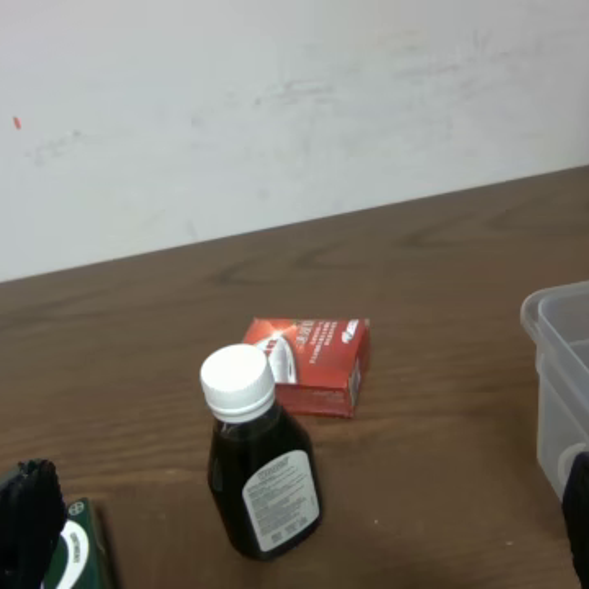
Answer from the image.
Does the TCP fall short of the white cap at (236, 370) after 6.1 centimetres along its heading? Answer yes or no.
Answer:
Yes.
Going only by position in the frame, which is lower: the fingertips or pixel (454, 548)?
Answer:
Pixel (454, 548) is lower in the frame.
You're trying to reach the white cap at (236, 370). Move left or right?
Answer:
Left.
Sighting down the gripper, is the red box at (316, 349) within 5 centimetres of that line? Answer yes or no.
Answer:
No.
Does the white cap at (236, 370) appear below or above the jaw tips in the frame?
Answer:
In the frame, the white cap at (236, 370) is above the jaw tips.
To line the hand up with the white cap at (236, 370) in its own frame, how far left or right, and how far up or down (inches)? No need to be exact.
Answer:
1 inch to the left / 2 inches down.
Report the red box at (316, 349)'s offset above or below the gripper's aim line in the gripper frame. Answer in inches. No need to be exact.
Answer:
Go 4 inches down.
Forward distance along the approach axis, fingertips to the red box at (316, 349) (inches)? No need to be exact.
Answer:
9 inches.
